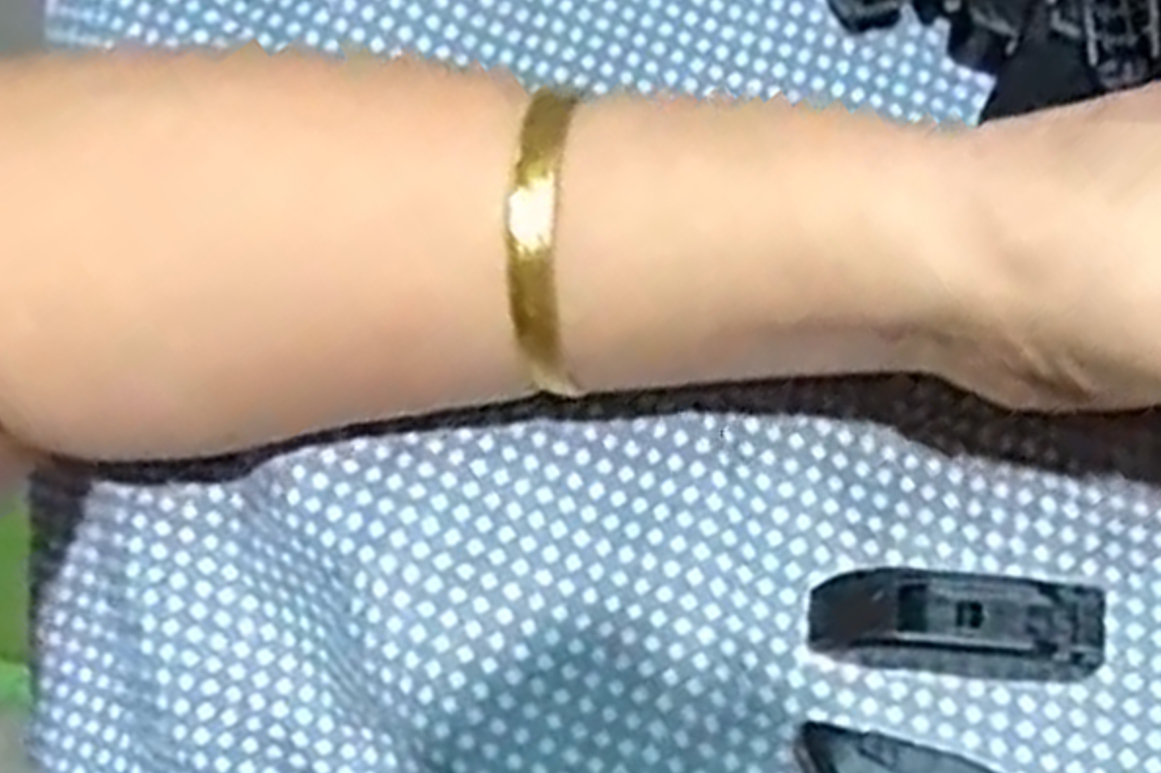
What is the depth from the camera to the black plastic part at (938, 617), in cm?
30.7
